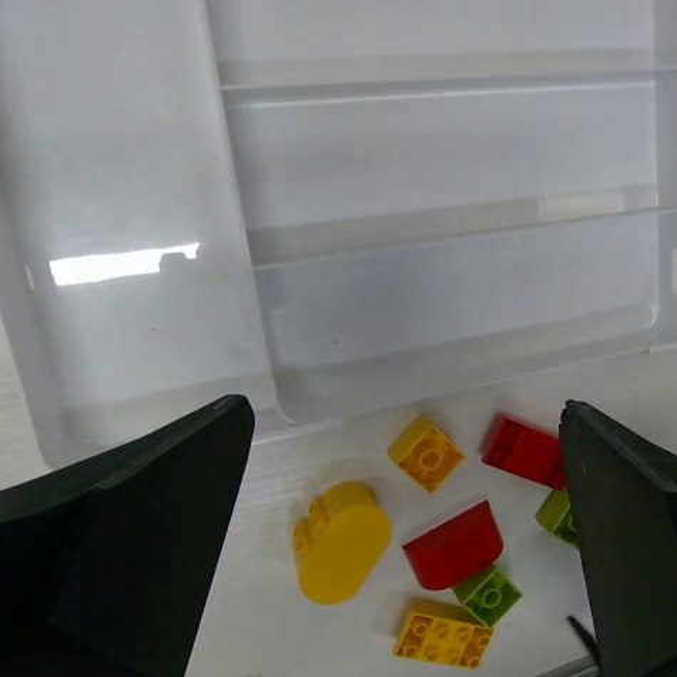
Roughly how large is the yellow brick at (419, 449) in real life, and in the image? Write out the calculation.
True span ≈ 3.7 cm
Opposite edges: (402, 432), (447, 476)
Span in pixels = √((447 - 402)² + (476 - 432)²) = 63 px
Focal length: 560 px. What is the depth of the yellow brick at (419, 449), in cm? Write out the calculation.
Distance from the camera = focal length × true span / span in pixels = 560 × 3.7 / 63 = 32.9 cm
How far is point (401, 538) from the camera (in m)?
0.35
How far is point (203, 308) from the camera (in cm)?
28.9
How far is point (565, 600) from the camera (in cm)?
40.9
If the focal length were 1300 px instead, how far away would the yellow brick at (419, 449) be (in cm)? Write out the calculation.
Distance from the camera = focal length × true span / span in pixels = 1300 × 3.7 / 63 = 76.3 cm
